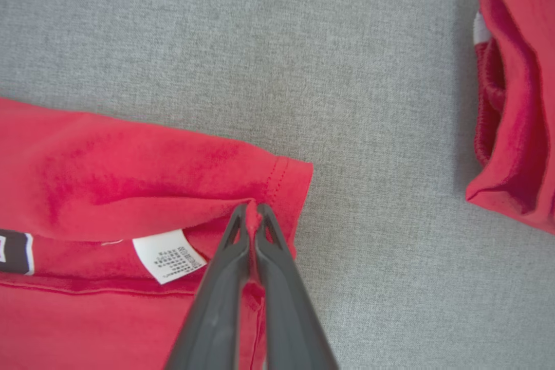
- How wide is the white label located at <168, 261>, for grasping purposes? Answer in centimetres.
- 2.6 centimetres
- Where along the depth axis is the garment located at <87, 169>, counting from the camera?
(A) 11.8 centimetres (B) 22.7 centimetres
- A
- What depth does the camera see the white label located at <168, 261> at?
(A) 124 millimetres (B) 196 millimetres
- A
